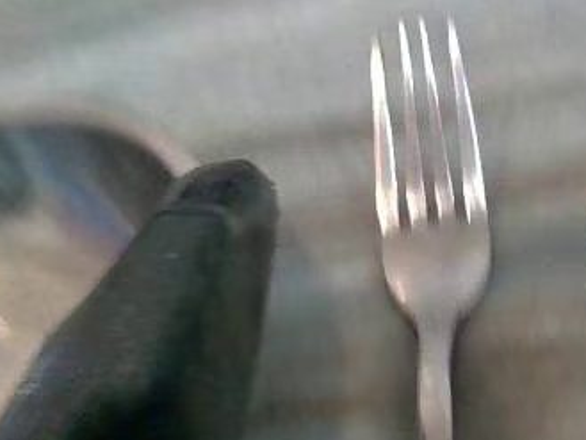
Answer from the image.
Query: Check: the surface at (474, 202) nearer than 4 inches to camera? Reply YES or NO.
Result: NO
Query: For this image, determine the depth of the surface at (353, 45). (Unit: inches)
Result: It's 8.6 inches away.
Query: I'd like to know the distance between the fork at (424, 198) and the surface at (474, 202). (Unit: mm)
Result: I get 12 millimeters.
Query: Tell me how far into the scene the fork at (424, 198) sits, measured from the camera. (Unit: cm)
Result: Its depth is about 16.0 centimeters.
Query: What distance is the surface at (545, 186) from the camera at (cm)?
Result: I'd say 15.2 centimeters.
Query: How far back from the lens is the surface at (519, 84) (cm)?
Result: I'd say 18.1 centimeters.
